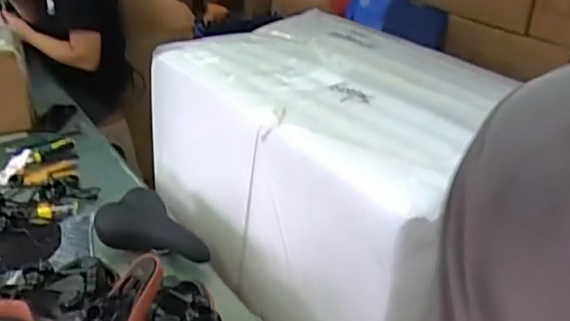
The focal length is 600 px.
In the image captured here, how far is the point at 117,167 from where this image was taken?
1654mm

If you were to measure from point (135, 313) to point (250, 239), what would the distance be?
0.314 meters

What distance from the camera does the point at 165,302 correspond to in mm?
1031

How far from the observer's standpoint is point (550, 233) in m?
0.278

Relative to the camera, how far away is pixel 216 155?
1462 millimetres

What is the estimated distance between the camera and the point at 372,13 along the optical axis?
2.534 metres

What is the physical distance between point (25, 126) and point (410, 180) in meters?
1.181

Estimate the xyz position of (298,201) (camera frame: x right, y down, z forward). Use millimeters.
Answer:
(27, 79, 1140)

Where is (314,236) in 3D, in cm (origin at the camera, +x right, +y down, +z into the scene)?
(5.8, 14.8, 116.7)

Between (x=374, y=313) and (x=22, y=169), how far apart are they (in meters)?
0.977

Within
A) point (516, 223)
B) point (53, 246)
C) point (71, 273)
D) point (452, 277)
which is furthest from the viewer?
point (53, 246)

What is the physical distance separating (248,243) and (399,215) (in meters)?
0.301

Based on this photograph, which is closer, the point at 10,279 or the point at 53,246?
the point at 10,279

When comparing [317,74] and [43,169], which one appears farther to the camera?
[43,169]

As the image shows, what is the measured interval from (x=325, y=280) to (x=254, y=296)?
0.144m

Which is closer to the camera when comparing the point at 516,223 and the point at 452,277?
the point at 516,223

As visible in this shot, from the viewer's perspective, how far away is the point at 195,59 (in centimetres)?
130.8

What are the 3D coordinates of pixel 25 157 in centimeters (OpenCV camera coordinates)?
(-67.8, -0.7, 155.3)

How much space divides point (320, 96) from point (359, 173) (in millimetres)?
166

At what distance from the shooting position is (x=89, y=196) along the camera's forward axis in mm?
1457

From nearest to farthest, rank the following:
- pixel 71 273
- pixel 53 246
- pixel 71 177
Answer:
pixel 71 273 < pixel 53 246 < pixel 71 177

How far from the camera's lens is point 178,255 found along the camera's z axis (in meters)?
1.195

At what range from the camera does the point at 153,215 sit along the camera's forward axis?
126.4cm
